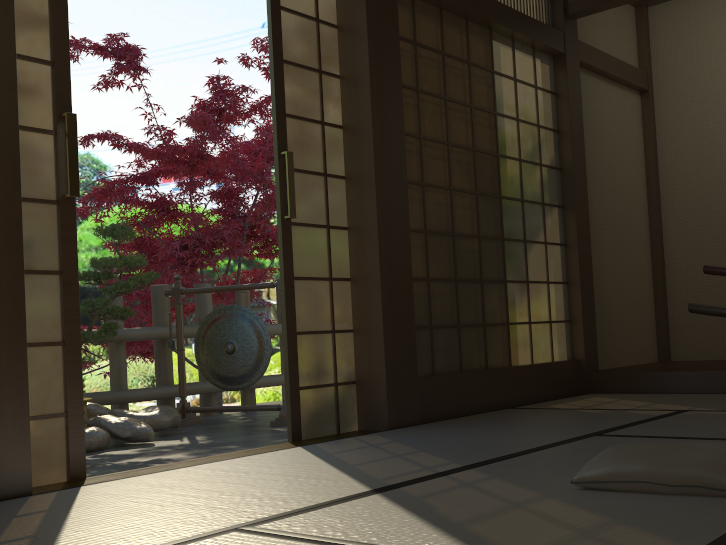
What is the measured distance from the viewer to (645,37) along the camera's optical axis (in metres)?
6.92

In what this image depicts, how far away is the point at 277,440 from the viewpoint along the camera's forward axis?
4.89 meters

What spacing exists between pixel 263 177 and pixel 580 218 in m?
3.05

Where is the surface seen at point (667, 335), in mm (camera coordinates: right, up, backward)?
(2331, -483, -6770)

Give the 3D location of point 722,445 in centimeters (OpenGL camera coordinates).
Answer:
(99, -48, -242)

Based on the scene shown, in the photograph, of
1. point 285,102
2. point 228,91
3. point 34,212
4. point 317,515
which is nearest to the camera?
point 317,515

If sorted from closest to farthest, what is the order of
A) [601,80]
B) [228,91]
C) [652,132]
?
1. [601,80]
2. [652,132]
3. [228,91]

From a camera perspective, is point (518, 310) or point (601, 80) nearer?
point (518, 310)

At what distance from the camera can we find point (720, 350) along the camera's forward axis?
6.55 metres

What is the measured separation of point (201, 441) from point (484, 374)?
165 centimetres

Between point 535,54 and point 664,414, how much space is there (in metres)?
2.62

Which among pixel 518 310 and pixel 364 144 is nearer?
pixel 364 144

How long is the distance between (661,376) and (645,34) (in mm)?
2928

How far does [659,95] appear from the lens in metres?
6.91

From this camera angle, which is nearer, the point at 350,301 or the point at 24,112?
the point at 24,112

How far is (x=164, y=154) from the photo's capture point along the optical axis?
7.96 m

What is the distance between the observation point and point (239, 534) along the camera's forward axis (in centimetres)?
201

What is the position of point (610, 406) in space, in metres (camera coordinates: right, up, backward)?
(1.32, -0.71, -4.69)

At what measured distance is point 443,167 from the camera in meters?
4.83

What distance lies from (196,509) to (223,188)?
640cm

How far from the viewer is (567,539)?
1802 millimetres

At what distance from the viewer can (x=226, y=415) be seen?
681 cm

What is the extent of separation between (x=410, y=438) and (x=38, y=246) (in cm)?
167
